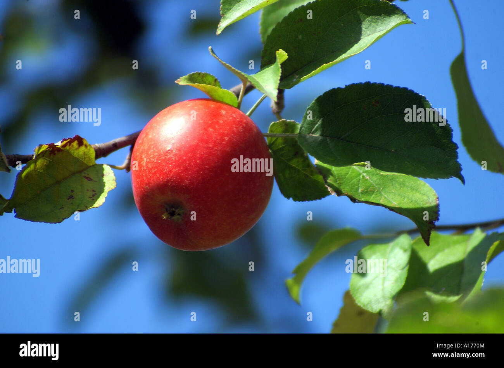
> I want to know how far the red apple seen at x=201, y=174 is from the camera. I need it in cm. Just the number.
28.2
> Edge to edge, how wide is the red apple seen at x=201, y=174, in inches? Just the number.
2.8
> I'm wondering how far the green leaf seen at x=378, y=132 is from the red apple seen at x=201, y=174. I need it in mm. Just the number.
84
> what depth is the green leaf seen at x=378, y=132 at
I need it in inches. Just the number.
11.3
